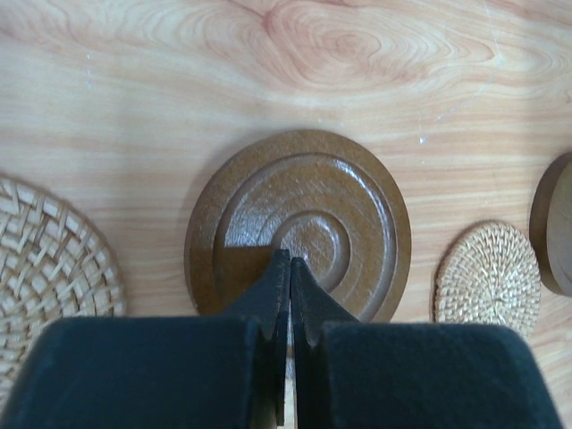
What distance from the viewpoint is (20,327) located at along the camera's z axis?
0.114 m

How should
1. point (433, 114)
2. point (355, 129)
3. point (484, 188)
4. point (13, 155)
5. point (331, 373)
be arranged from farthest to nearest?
point (484, 188)
point (433, 114)
point (355, 129)
point (13, 155)
point (331, 373)

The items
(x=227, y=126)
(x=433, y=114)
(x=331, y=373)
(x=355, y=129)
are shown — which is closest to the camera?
(x=331, y=373)

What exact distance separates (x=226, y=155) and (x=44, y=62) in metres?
0.069

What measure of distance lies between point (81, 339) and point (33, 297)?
10.6cm

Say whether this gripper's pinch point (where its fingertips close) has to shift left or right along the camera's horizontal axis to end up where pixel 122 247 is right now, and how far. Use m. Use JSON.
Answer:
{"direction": "left", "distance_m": 0.063}

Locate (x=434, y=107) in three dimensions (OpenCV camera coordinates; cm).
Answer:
(8.0, -6.1, 19.4)

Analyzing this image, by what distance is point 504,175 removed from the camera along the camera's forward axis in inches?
8.80

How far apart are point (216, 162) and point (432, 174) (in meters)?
0.122

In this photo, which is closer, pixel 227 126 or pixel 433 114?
pixel 227 126

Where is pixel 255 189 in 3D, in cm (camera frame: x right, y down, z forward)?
(-1.5, -1.2, 14.3)

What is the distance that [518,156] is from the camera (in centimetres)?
22.9

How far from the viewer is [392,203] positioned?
170mm

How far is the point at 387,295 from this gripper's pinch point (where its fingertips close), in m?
0.056

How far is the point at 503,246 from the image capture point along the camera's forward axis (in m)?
0.220

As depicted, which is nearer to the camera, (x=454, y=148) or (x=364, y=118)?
(x=364, y=118)

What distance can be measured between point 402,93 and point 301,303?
14.0cm

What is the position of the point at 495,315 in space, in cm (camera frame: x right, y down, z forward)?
(13.0, 6.3, 22.0)

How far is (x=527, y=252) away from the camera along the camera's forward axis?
231mm

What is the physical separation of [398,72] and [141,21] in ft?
0.405

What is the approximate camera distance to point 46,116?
117 millimetres

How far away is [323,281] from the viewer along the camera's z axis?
0.158m

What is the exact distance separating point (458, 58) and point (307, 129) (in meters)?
0.109

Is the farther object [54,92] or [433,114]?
[433,114]

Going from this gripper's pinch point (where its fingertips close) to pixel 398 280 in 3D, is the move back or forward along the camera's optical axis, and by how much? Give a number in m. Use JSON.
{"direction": "forward", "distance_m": 0.024}

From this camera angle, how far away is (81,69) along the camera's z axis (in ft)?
0.396

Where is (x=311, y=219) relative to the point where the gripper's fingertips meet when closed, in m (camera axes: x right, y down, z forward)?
(0.009, -0.018, 0.004)
